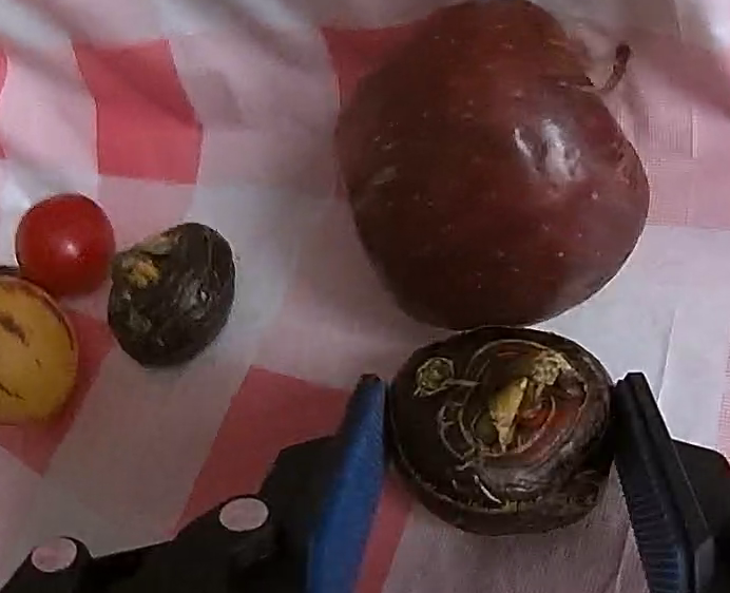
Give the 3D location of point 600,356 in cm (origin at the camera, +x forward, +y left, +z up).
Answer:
(13.3, -5.0, -1.3)

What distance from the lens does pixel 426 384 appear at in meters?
0.115

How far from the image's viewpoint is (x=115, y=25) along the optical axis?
19.5 cm

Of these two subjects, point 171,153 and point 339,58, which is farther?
point 171,153

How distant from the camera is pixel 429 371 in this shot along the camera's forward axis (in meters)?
0.117

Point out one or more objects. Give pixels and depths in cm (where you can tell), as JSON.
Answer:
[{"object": "yellow striped fruit", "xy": [10, 350], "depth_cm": 16.2}, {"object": "dark red apple", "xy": [492, 165], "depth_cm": 10.6}, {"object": "dark brown water chestnut", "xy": [500, 431]}, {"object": "cherry tomato", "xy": [66, 243], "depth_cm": 19.8}]

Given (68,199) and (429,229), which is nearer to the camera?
(429,229)

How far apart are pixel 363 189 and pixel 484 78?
0.031 metres

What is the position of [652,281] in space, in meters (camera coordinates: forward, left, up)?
(0.137, -0.065, 0.003)

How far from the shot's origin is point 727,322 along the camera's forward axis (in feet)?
0.407

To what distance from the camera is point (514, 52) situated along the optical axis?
0.105 meters

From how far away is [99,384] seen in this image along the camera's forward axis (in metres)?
0.189

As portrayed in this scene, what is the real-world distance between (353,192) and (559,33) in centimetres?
5.0

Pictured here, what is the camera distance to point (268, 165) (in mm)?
205

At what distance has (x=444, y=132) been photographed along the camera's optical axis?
0.354 feet

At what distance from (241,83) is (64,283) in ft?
0.288

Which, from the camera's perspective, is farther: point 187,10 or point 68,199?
point 68,199
